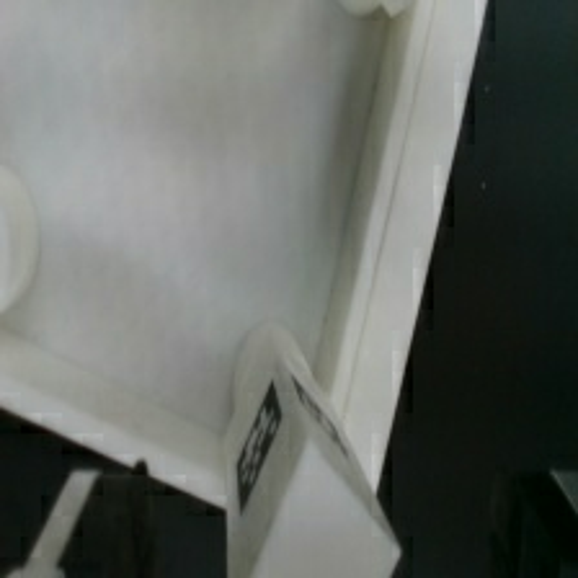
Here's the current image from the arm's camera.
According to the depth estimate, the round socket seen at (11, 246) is 14.7 cm from the camera.
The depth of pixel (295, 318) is 18.5 cm.
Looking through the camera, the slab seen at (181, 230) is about 17.1 cm away.
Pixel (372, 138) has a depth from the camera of 17.3 cm.
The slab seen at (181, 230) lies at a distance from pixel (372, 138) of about 8.4 cm.
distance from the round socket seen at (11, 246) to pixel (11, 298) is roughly 1.2 cm
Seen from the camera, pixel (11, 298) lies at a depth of 15.2 cm.
